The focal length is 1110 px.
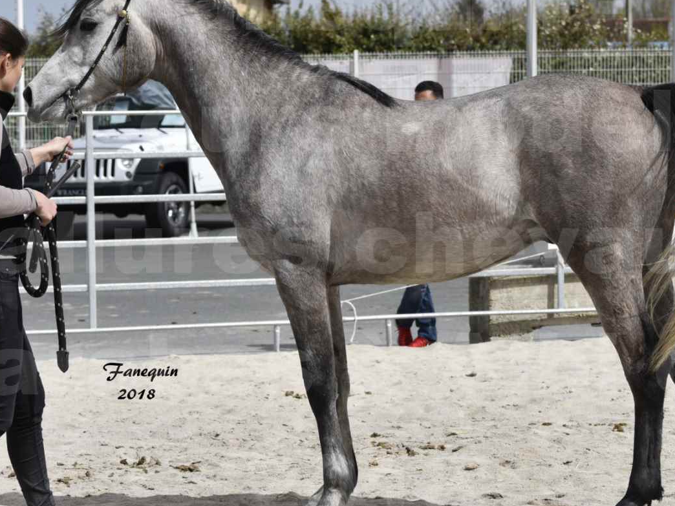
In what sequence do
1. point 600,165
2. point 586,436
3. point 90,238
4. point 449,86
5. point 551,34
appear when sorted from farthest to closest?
point 551,34 → point 449,86 → point 90,238 → point 586,436 → point 600,165

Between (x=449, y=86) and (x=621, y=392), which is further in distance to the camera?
(x=449, y=86)

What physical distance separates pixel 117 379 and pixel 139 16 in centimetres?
293

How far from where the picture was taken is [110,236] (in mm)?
14470

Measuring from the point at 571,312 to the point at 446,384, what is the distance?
69.3 inches

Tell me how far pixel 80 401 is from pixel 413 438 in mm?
1949

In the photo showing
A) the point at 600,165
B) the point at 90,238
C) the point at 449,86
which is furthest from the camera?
the point at 449,86

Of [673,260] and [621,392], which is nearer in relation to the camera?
[673,260]

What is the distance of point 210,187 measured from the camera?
14.7 meters

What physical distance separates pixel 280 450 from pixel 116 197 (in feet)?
9.79

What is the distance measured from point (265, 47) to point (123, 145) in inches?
378

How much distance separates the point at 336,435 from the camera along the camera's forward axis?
14.3 ft

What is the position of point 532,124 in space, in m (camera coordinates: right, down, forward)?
(0.72, -0.48, 4.08)

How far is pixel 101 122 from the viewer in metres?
14.8

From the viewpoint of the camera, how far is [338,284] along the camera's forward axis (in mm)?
4415

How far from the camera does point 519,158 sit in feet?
13.4

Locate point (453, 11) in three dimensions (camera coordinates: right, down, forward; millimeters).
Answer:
(2626, -5472, 24997)

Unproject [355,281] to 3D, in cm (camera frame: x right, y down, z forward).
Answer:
(7, 11, 435)

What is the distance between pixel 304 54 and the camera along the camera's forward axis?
20.6 metres

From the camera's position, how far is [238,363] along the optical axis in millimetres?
7043

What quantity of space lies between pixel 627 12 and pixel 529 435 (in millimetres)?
29160

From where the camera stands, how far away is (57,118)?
4.29 metres

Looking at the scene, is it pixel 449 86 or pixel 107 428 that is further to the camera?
pixel 449 86
